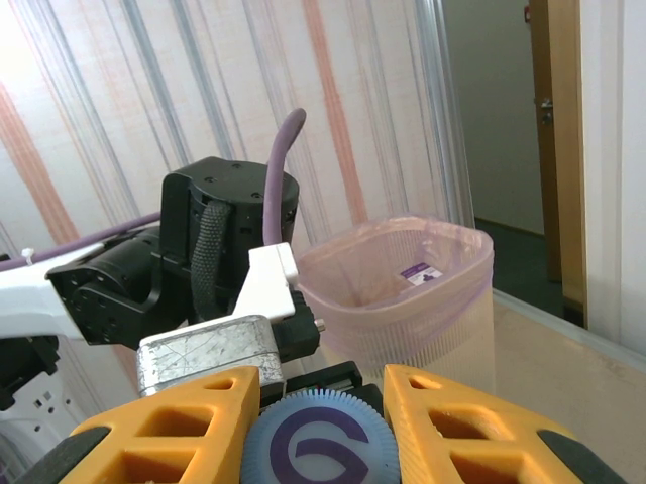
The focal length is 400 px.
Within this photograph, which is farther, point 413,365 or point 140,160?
point 140,160

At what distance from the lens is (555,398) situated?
621 millimetres

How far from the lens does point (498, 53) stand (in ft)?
8.02

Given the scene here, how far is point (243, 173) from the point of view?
21.7cm

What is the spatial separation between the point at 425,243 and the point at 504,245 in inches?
94.06

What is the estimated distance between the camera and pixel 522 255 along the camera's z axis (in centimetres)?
257.9

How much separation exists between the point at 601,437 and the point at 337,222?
553mm

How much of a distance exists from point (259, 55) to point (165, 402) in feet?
2.39

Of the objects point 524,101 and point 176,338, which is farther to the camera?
point 524,101

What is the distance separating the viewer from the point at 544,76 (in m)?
1.88

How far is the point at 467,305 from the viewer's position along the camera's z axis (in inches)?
18.64

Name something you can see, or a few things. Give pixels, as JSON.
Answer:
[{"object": "bin", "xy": [404, 292]}]

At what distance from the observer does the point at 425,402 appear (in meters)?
0.07

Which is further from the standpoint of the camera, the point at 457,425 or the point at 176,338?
the point at 176,338

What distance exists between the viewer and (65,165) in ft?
2.07

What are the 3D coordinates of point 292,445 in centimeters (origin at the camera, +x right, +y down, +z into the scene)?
(-0.5, 4.0, 7.6)

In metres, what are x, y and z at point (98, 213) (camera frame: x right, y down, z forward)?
(-0.375, -0.044, 0.666)

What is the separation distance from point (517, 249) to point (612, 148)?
7.226 feet
